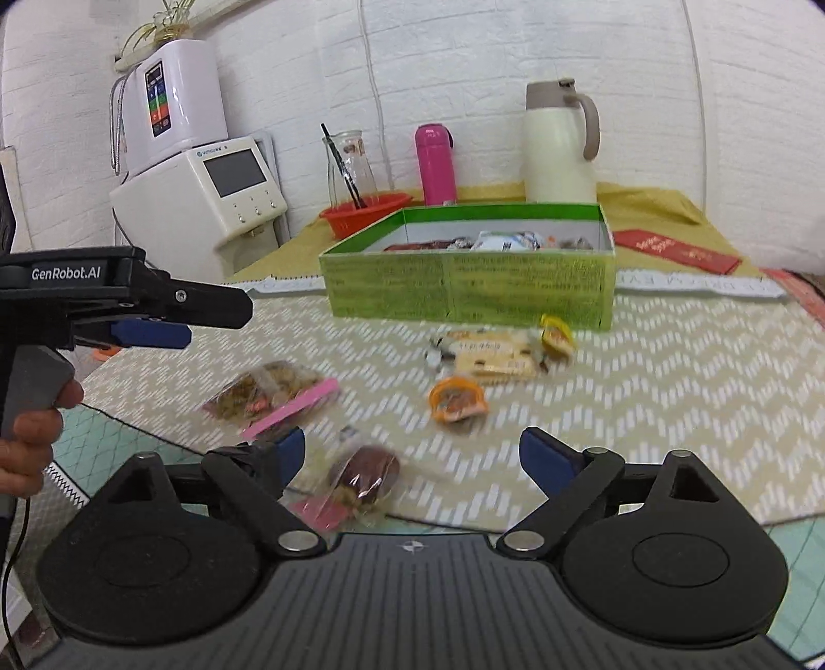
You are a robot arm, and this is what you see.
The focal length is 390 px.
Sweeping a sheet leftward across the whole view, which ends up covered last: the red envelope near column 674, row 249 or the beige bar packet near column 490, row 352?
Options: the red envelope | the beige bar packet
the beige bar packet
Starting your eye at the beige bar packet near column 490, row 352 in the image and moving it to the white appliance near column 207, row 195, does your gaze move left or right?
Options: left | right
left
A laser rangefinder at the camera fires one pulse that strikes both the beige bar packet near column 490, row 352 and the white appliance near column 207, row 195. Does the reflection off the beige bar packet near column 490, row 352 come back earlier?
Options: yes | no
yes
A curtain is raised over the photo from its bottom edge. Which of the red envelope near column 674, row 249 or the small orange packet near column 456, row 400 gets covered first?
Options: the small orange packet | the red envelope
the small orange packet
